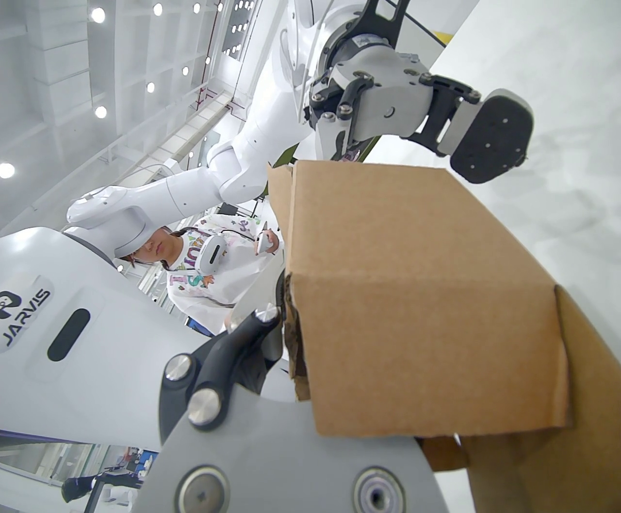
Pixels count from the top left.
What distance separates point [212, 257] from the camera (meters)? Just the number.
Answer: 0.843
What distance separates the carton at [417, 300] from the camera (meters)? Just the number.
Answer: 0.062
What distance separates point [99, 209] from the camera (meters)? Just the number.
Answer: 0.419
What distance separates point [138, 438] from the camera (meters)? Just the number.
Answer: 0.333
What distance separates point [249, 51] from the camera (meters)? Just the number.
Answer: 5.257
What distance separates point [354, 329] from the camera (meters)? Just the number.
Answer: 0.060
